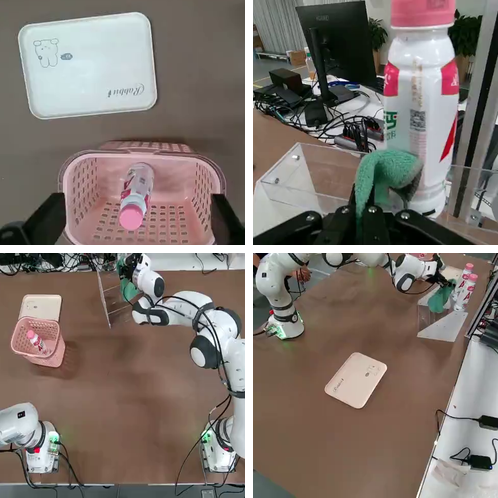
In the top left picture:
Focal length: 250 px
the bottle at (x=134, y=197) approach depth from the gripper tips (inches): 11
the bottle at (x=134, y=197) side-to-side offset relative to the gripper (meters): 0.03 left
